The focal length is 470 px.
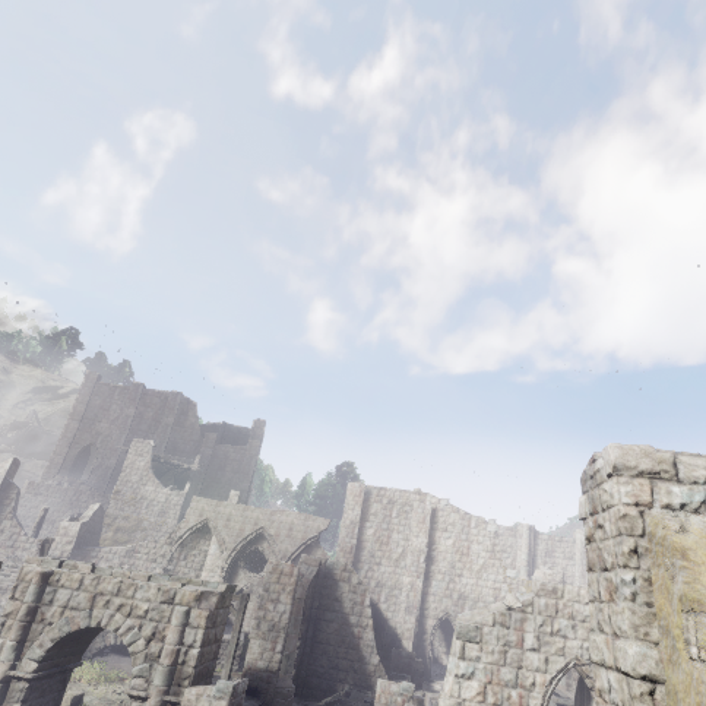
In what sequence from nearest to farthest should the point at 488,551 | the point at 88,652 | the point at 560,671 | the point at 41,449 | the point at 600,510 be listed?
the point at 600,510 → the point at 560,671 → the point at 88,652 → the point at 488,551 → the point at 41,449

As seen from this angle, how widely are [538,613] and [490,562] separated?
20.2 m

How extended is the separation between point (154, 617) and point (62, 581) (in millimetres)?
3145

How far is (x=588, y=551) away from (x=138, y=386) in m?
57.8

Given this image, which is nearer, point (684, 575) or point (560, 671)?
point (684, 575)

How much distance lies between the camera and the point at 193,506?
34.3 m

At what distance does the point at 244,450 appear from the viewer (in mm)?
56114

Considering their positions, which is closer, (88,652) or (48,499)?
(88,652)

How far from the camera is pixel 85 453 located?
176 ft

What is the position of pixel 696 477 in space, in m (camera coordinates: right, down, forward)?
(4.14, 1.53, 5.18)

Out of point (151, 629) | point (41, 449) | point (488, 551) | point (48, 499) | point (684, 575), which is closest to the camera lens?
point (684, 575)

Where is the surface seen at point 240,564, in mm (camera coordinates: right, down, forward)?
(-7867, 15356, 32789)

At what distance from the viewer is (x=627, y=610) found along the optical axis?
4.68m

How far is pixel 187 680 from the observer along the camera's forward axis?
42.8 ft

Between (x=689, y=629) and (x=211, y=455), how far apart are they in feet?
182

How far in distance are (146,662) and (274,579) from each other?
554 centimetres

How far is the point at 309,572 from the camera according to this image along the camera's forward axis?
22020 mm

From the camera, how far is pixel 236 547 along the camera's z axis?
33.0m

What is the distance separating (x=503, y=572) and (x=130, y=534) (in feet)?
105

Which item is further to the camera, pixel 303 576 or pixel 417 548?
pixel 417 548

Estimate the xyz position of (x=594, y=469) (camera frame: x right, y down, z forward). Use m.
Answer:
(3.37, 1.68, 6.13)

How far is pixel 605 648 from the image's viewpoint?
5.13 metres

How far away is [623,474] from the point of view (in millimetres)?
5370
